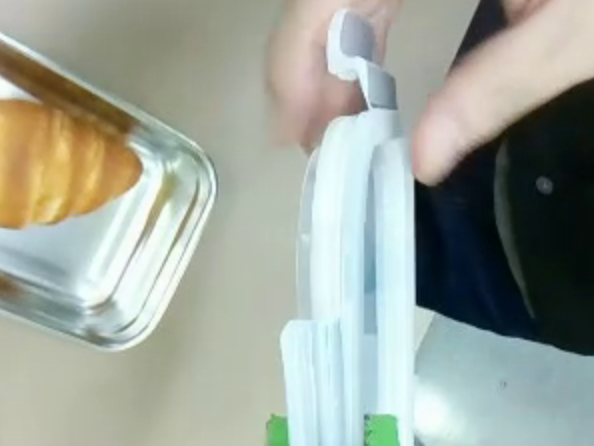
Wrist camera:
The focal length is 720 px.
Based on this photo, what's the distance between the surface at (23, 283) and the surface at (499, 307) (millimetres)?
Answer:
Just about 445 millimetres.
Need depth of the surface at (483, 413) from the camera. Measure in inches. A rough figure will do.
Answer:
Estimated at 87 inches.
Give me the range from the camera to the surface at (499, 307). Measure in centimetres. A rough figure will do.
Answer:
Roughly 67 centimetres from the viewpoint.
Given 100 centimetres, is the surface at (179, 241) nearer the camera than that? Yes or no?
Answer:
yes
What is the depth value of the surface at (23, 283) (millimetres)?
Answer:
It's 411 millimetres away.
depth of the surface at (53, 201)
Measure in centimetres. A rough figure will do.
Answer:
Looks like 37 centimetres.
